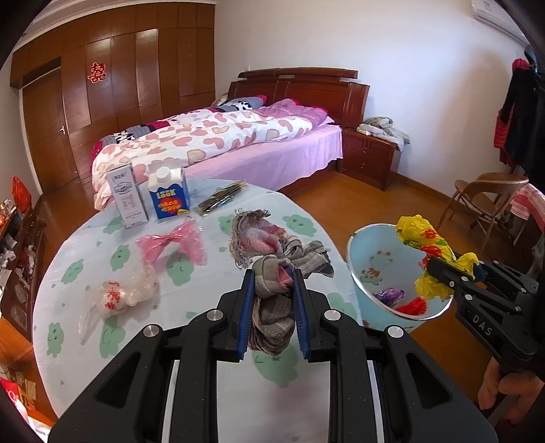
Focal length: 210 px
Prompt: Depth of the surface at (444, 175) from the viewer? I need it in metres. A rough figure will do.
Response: 1.56

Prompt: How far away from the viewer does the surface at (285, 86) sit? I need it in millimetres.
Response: 2128

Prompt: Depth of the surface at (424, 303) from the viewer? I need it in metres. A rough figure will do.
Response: 0.31

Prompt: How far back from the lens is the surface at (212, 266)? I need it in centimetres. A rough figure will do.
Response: 30

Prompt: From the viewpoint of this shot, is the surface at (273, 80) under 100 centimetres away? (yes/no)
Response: No.

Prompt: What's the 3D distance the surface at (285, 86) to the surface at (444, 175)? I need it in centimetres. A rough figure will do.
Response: 204

